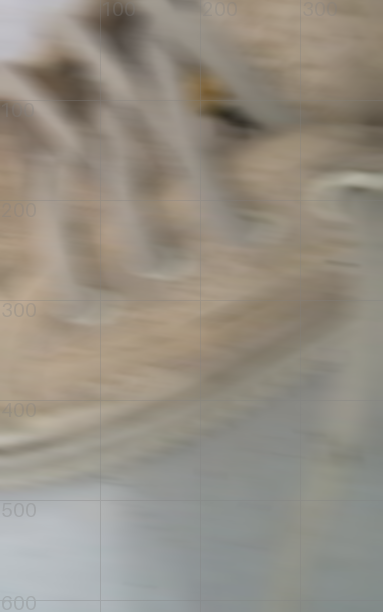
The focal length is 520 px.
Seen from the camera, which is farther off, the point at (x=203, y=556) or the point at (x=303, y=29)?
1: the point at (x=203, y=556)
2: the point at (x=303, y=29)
1
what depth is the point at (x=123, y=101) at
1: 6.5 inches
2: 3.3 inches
2
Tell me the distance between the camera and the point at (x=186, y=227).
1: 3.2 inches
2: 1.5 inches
1
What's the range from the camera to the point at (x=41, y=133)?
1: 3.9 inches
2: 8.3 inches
1
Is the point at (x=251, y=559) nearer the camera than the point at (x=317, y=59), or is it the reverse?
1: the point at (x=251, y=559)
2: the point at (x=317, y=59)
2
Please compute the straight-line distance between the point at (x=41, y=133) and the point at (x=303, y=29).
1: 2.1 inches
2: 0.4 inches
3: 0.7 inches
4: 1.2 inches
1
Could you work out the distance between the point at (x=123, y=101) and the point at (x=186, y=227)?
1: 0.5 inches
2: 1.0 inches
2
